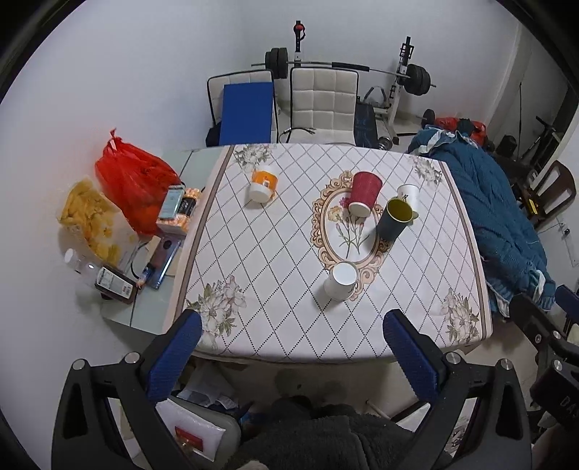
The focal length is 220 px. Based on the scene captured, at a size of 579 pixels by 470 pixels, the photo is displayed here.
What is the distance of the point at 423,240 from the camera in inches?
22.04

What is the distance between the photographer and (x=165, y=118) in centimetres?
74.6

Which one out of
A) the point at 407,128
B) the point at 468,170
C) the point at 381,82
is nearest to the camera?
the point at 468,170

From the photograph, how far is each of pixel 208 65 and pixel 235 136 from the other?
0.542 metres

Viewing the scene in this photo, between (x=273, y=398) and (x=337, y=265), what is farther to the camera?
(x=273, y=398)

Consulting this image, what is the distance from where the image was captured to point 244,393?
37.87 inches

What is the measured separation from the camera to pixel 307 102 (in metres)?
1.148

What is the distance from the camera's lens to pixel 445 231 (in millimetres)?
570

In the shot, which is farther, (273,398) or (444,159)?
(444,159)

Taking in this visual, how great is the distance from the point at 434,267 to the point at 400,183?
0.996 ft

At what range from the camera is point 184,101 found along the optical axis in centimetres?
84.4

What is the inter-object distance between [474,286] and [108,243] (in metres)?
1.048

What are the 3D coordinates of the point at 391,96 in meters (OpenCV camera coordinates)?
(1.047, -1.557, 1.761)

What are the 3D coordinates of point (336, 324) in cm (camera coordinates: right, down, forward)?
(10.3, 17.8, 46.9)

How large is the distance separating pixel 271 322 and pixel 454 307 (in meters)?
0.483

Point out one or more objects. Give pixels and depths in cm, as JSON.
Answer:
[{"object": "red cup", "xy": [365, 193], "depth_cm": 55.5}, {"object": "table", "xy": [282, 325], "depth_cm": 47.3}, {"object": "orange cup", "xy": [263, 185], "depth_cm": 58.5}, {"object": "dark green cup", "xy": [394, 219], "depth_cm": 47.0}, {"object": "red bag", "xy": [134, 181], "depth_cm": 50.6}]

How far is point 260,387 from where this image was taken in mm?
978

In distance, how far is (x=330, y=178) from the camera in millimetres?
670
